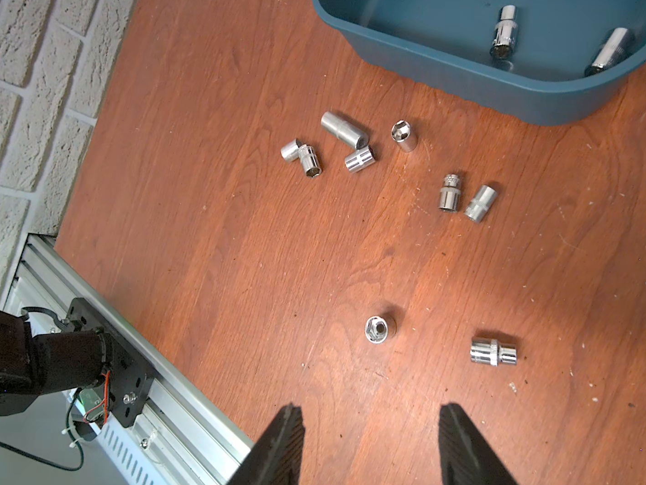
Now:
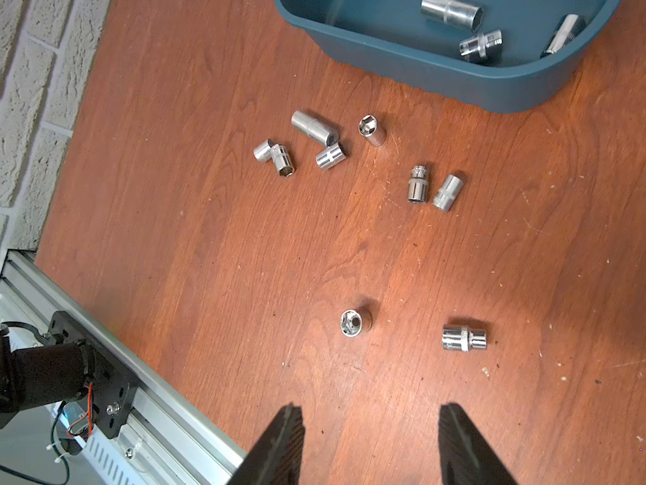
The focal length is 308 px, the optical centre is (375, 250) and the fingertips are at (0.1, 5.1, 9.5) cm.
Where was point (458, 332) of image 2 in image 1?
[487, 345]
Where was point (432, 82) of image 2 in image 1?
[469, 91]
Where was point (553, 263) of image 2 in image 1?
[588, 281]
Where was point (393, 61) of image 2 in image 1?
[431, 67]
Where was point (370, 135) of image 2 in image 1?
[401, 141]
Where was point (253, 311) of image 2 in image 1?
[274, 310]
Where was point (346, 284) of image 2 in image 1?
[371, 289]
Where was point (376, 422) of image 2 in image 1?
[397, 430]
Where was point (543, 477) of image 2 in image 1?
out of view
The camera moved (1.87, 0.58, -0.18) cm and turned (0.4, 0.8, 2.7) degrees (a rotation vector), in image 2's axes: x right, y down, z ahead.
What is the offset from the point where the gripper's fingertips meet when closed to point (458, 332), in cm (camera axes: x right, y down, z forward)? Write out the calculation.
In image 1: (487, 345)
Lens distortion: small
Without the rotation = (487, 345) rotated by (-0.4, -0.8, -2.7) degrees = (487, 342)
Disparity in x = 487 − 458 = 29 px
Pixels from centre = 487 − 375 = 112 px
Depth = (focal length × move right − pixels from centre × move ahead) / disparity = (308 × 1.87 − 112 × (-0.18)) / 29 = (575.96 − (-20.16)) / 29 = 596.12 / 29 = 20.6 cm
Right of the camera ≈ 5.6 cm
Down from the camera ≈ 5.1 cm
Offset = (right, down, depth) − fingertips = (5.6, 5.1, 20.6) − (0.1, 5.1, 9.5) = (5.5, 0.0, 11.1) cm
Between the fingers? no
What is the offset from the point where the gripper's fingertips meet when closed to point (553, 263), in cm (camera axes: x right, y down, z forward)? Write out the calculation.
In image 1: (588, 281)
Lens distortion: small
Without the rotation = (588, 281) rotated by (-0.4, -0.8, -2.7) degrees = (583, 273)
Disparity in x = 583 − 553 = 30 px
Pixels from centre = 583 − 375 = 208 px
Depth = (focal length × move right − pixels from centre × move ahead) / disparity = (308 × 1.87 − 208 × (-0.18)) / 30 = (575.96 − (-37.44)) / 30 = 613.4 / 30 = 20.4 cm
Right of the camera = (x − centre x) × depth / focal length = (553 − 375) × 20.4 / 308 = 11.8 cm
Down from the camera = (y − centre y) × depth / focal length = (263 − 250) × 20.4 / 308 = 0.9 cm
Offset = (right, down, depth) − fingertips = (11.8, 0.9, 20.4) − (0.1, 5.1, 9.5) = (11.7, -4.2, 10.9) cm
Between the fingers? no
